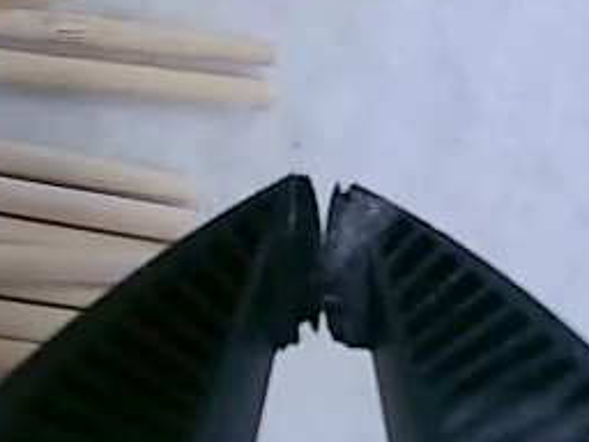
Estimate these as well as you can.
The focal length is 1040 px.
what is distance between the spot at pixel x=97, y=263 and the spot at pixel x=54, y=47
(in centimetres) Digits only.

4.1

Please tell me whether the spot at pixel x=546, y=70 or the spot at pixel x=97, y=263 is farther from the camera.

spot at pixel x=546, y=70

Which is at a greater distance from the camera, the spot at pixel x=394, y=355 or the spot at pixel x=569, y=295?

spot at pixel x=569, y=295

Depth to the spot at pixel x=54, y=47, please. (in centimetres) Digits only.

19.4

Report the depth value at the spot at pixel x=166, y=116. (in centimetres) Digits only.

19.6

